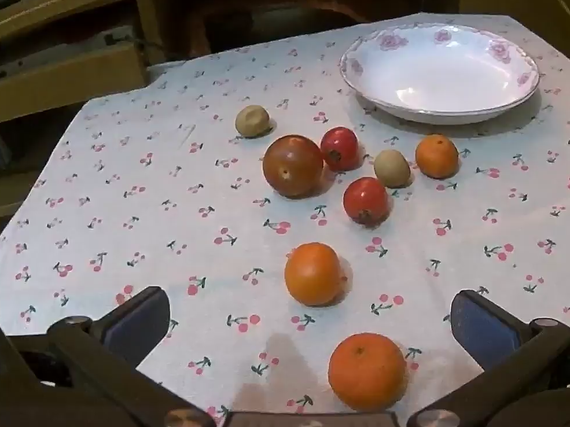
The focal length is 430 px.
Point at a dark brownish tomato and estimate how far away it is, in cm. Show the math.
Location: (294, 165)
Opposite edges: (262, 167), (326, 167)
Span in pixels = 326 − 262 = 64 px
True span ≈ 4.3 cm
Distance from the camera = focal length × true span / span in pixels = 430 × 4.3 / 64 = 28.9 cm
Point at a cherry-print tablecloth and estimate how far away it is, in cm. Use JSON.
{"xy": [539, 231], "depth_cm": 24.5}
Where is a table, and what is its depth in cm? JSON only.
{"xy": [75, 224], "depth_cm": 29.9}
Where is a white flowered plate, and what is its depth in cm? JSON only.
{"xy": [440, 74], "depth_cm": 39.1}
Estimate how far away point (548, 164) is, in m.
0.289
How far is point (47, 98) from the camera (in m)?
0.467
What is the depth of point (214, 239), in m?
0.278
